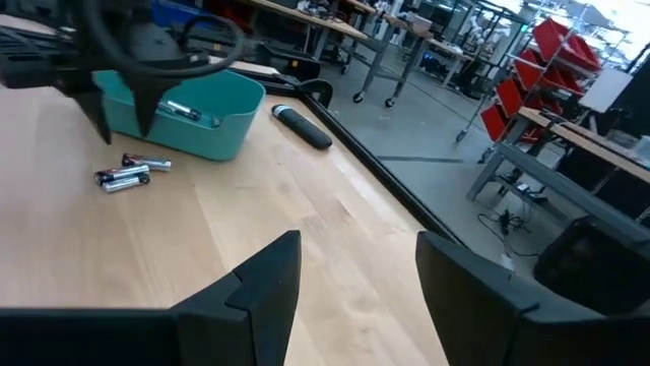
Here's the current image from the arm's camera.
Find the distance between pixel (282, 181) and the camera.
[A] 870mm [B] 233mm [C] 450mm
[C] 450mm
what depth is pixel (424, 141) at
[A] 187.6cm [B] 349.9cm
[B] 349.9cm
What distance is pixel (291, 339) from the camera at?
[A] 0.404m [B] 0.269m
[B] 0.269m
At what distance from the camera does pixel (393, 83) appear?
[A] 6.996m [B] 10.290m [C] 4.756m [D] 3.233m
[C] 4.756m
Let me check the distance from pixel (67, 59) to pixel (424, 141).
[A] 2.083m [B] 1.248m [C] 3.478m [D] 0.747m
[C] 3.478m
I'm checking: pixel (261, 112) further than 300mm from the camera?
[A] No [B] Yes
[B] Yes
